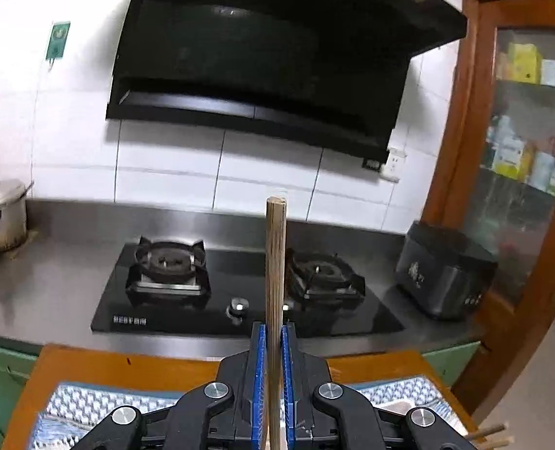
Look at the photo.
Could you estimate how far the surface at column 264, row 29 is from the camera?
A. 48.5cm
B. 33.0cm
C. 71.3cm
Answer: C.
Could you estimate how far the surface at column 87, row 340 is from the camera?
A. 45.0cm
B. 11.9cm
C. 23.2cm
D. 6.1cm
Answer: A.
Could you estimate how far the surface at column 274, row 269 is from the camera?
A. 18.8cm
B. 3.3cm
C. 10.6cm
D. 5.9cm
Answer: C.
Could you estimate how far the surface at column 68, row 164 is from the camera?
A. 156.3cm
B. 77.3cm
Answer: B.
Could you estimate how far the surface at column 85, row 92 is from the camera?
A. 71.6cm
B. 122.5cm
C. 209.5cm
Answer: A.
Could you estimate how far the surface at column 333, row 352 is from the camera?
A. 24.8cm
B. 16.2cm
C. 58.2cm
D. 38.0cm
Answer: C.
Quick check: how far is the surface at column 333, row 352 from the surface at column 87, row 340?
A. 214.0cm
B. 103.6cm
C. 50.1cm
Answer: C.
